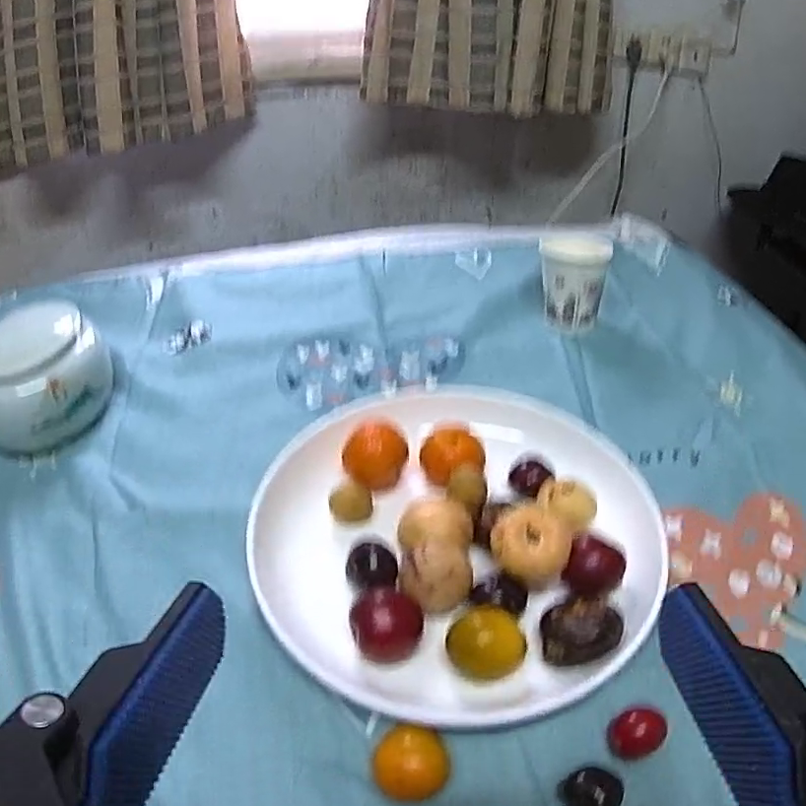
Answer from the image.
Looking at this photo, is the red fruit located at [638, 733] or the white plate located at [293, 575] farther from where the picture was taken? My answer is the white plate.
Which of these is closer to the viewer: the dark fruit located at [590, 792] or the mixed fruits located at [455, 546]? Should be the dark fruit.
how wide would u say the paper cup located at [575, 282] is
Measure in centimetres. 6.0 cm, roughly.
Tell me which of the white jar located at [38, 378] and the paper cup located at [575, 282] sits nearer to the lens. The white jar.
